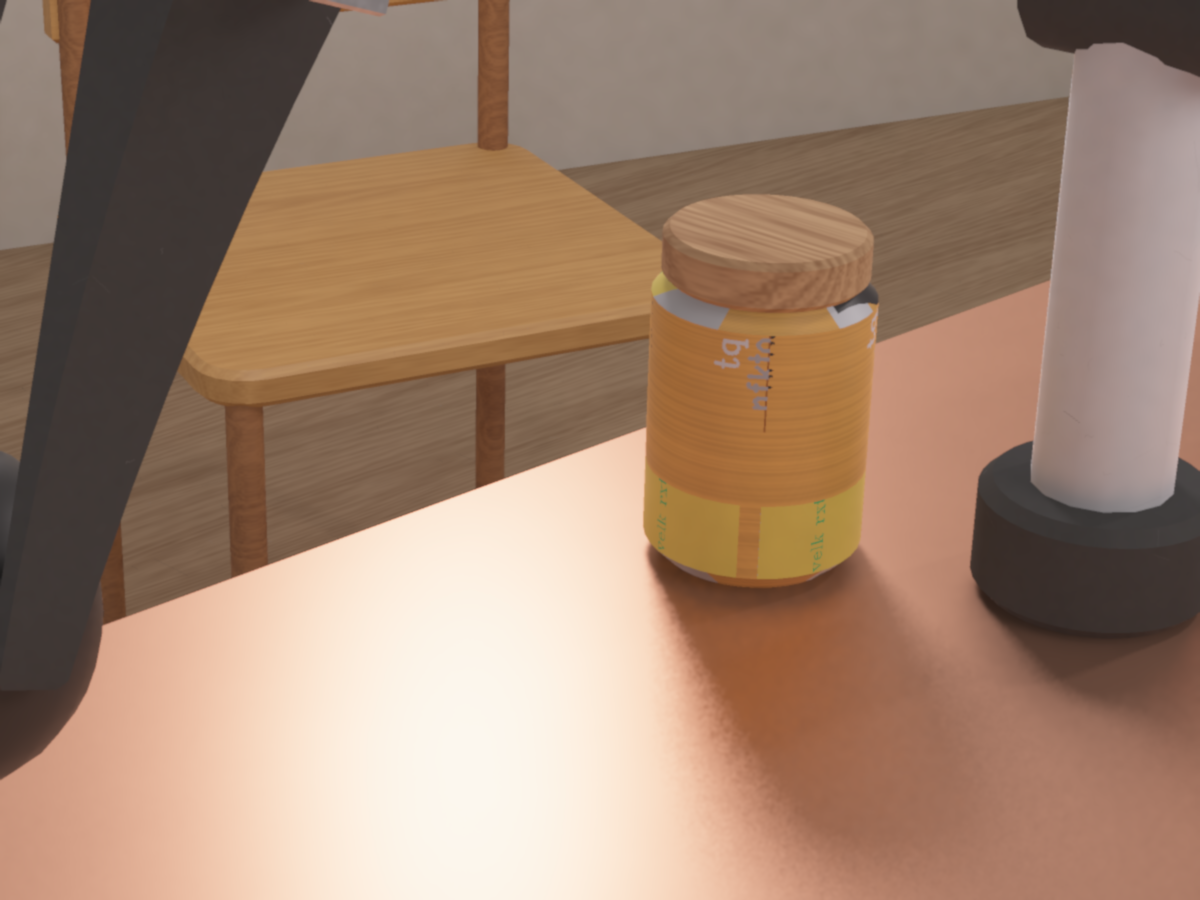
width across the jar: 65 mm
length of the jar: 116 mm
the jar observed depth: 747 mm
